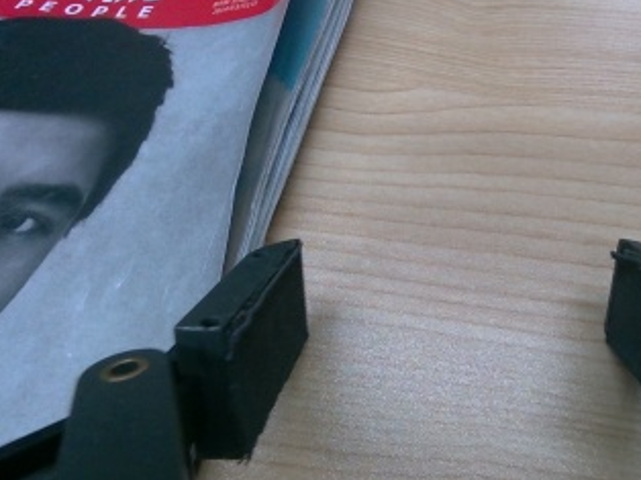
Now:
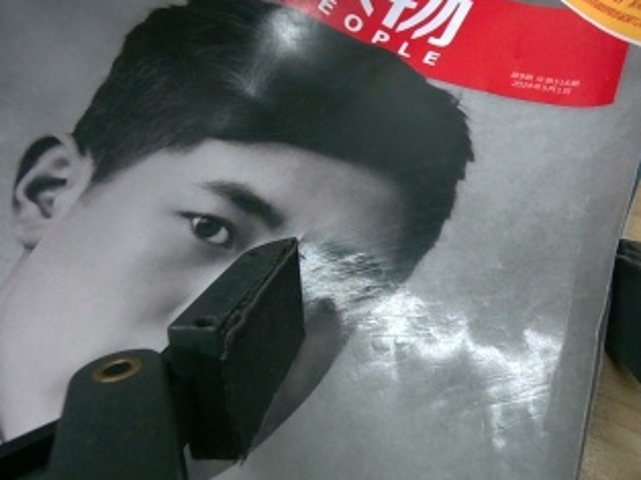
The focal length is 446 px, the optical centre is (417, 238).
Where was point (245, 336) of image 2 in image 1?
on the gripper
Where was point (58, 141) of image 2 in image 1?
out of view
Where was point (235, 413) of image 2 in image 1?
on the gripper
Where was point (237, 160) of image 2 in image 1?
out of view
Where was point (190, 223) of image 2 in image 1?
out of view
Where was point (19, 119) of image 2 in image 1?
out of view
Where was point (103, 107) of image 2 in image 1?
out of view
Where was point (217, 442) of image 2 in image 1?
on the gripper
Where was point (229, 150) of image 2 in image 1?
out of view
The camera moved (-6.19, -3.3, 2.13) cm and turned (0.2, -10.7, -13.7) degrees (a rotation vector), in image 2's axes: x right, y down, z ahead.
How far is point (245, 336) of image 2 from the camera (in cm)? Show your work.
In image 1: it moves with the camera, so can't triangulate
Depth ~ 6.6 cm
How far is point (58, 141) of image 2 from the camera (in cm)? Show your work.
In image 1: out of view, so can't triangulate
Depth ~ 10.7 cm
